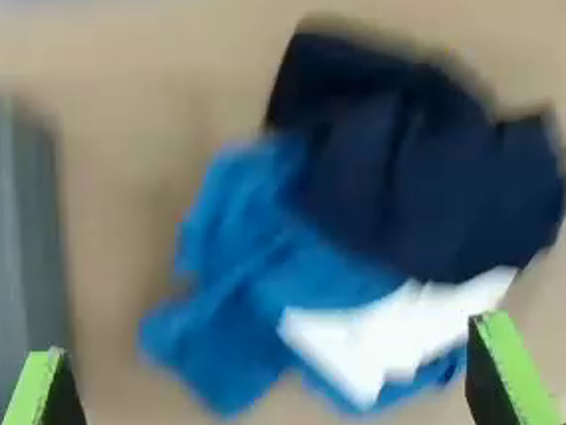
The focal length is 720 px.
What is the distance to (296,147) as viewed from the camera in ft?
1.62

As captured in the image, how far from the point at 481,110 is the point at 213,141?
0.778 feet

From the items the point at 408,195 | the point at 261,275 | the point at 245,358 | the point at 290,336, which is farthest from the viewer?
the point at 245,358

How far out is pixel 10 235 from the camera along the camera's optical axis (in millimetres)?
502

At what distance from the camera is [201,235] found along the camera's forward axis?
1.639 ft

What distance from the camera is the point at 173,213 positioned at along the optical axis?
617 mm

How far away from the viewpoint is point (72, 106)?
620 mm

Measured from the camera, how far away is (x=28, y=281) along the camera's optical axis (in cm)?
52.4

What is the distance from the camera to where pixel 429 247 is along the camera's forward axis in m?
0.47

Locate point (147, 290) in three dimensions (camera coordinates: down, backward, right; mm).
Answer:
(70, -619, -118)

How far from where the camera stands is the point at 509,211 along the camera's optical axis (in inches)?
18.83

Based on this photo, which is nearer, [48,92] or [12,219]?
[12,219]

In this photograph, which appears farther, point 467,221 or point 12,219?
point 12,219

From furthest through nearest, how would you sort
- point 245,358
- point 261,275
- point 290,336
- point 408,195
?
1. point 245,358
2. point 290,336
3. point 261,275
4. point 408,195

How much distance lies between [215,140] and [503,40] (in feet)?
0.88

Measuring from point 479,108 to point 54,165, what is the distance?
1.203 feet

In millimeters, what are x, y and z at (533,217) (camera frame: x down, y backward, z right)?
(6, -485, 175)

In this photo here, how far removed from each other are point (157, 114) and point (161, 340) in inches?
7.75

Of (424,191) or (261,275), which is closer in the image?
(424,191)

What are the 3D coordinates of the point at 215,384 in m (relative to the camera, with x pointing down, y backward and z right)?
(0.148, -0.606, -0.058)

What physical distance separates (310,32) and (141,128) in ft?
0.57

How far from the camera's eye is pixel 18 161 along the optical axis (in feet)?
1.72

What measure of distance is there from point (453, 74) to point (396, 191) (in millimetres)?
100
